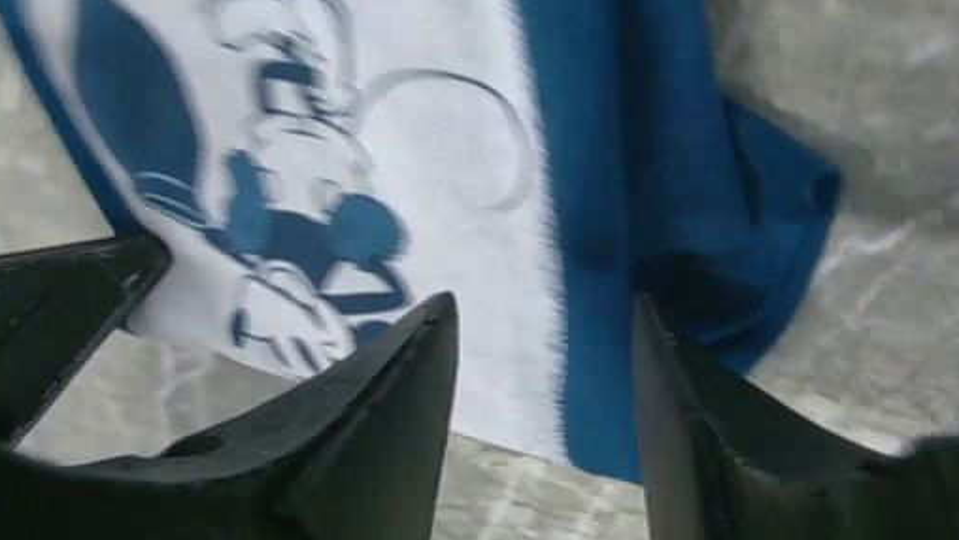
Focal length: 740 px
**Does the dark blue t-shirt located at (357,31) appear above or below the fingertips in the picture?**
Above

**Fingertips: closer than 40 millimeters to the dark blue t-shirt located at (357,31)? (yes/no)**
No

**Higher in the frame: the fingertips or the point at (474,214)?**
The point at (474,214)

